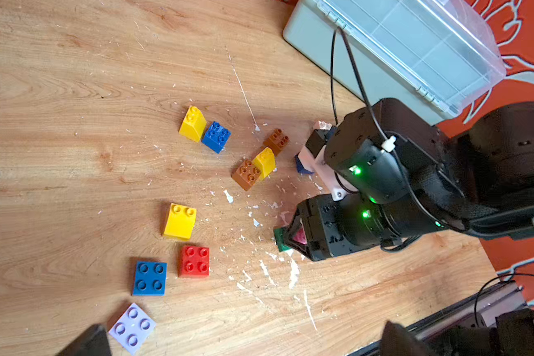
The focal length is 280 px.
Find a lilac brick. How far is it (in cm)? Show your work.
Position in the image: (132, 327)
Edges: (119, 317), (146, 339)
Apparent span = √((146 − 119)² + (339 − 317)²) = 35 px
Physical span ≈ 3.3 cm
Distance from the camera = focal length × physical span / apparent span = 280 × 3.3 / 35 = 26.4 cm
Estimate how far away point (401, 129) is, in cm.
20.9
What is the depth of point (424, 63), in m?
0.535
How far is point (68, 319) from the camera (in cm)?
26.6
